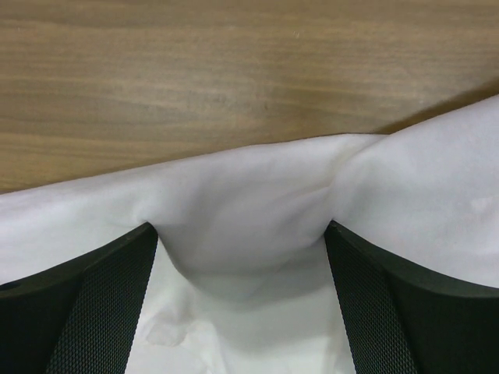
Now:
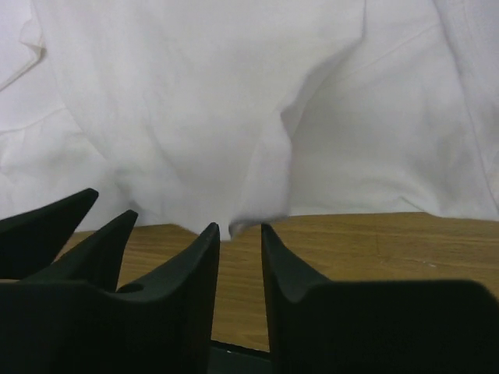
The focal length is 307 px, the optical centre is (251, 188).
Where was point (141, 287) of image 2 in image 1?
on the gripper
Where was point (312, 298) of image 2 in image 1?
on the gripper
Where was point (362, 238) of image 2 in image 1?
out of view
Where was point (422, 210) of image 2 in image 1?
out of view
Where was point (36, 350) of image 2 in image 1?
on the gripper
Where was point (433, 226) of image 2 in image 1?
out of view
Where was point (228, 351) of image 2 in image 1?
out of view
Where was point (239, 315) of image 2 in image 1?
out of view
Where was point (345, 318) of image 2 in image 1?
on the gripper
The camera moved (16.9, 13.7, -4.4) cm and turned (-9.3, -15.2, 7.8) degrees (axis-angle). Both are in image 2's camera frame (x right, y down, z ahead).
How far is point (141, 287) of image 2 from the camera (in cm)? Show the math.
Same point in image 1: it moves with the camera, so can't triangulate
Estimated depth ≈ 7.5 cm
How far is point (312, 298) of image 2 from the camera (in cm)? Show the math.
Same point in image 1: it moves with the camera, so can't triangulate
Estimated depth ≈ 4.0 cm
